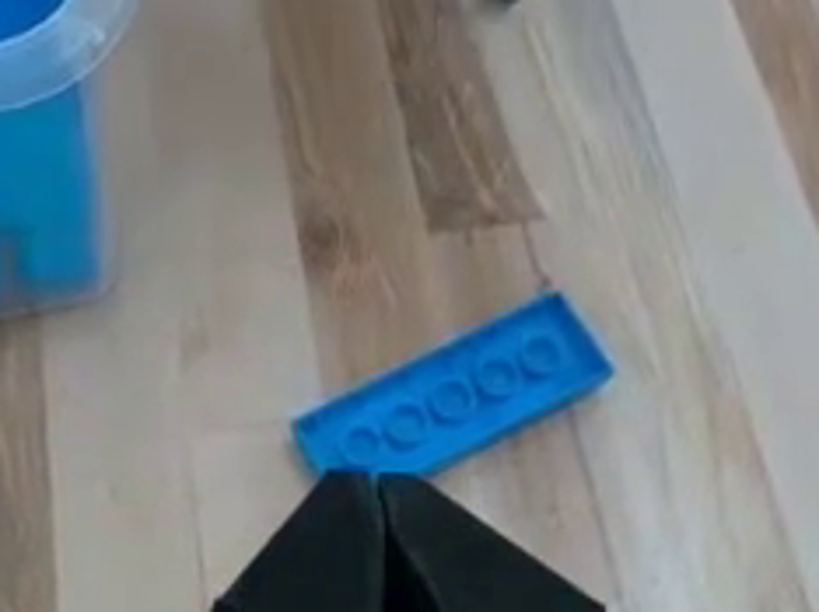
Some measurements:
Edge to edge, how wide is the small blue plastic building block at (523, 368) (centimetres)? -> ~3.4 cm
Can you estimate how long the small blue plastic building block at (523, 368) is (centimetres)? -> ~9.8 cm
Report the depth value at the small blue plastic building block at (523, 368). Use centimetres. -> ~35.4 cm
